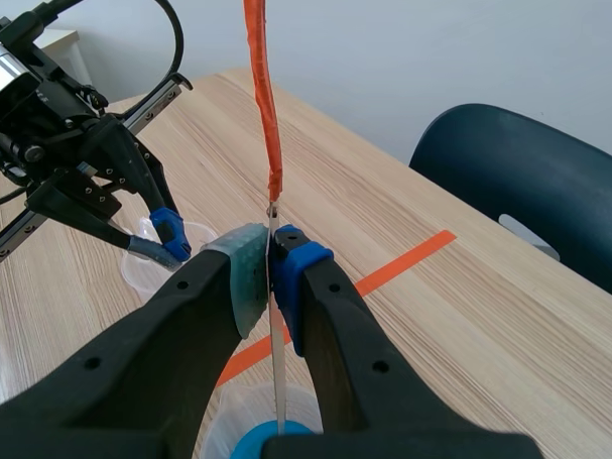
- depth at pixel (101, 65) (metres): 1.21
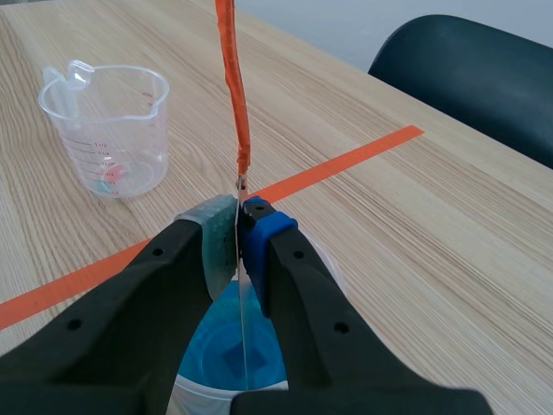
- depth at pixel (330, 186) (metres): 0.35
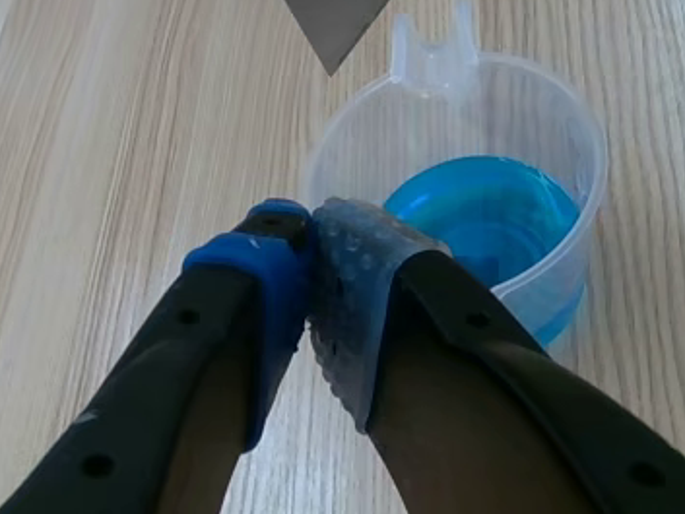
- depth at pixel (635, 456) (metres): 0.07
